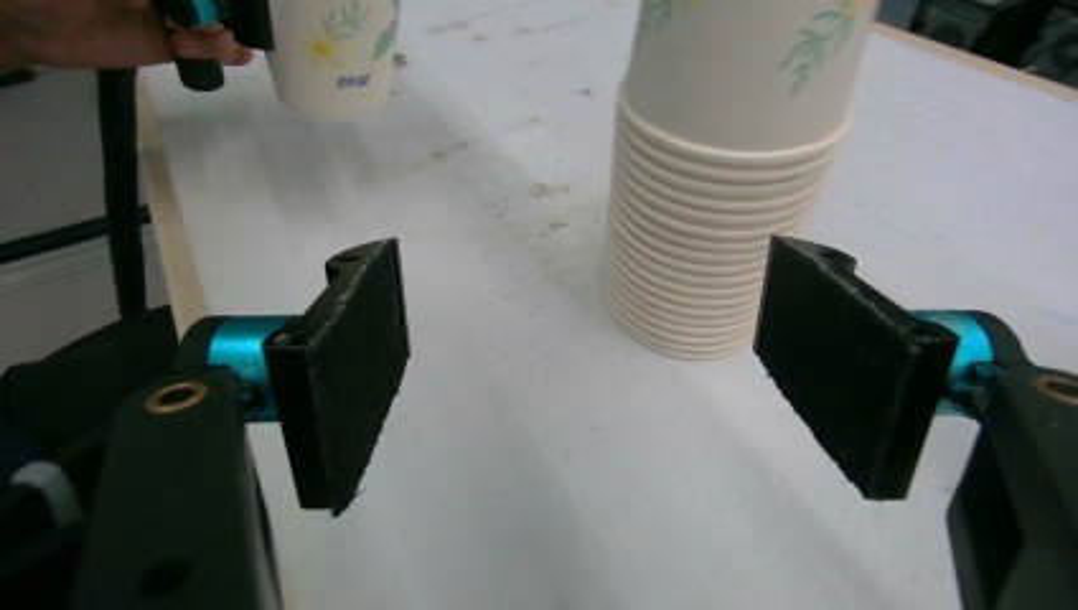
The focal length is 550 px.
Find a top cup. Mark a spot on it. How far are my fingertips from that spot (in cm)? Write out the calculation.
Where the fingertips would meet: pixel (582, 336), depth ≈ 11.2 cm
Top cup: pixel (743, 64), depth ≈ 14.0 cm
Forward = object depth - fingertip depth = 14.0 - 11.2 = 2.8 cm
Right of the fingertips ≈ 4.3 cm
Down from the fingertips ≈ -6.8 cm
Total distance = √(forward² + right² + down²) = √(2.8² + 4.3² + (-6.8)²) = 8.5 cm
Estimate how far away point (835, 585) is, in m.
0.164
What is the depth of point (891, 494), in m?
0.079
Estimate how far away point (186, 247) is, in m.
0.279
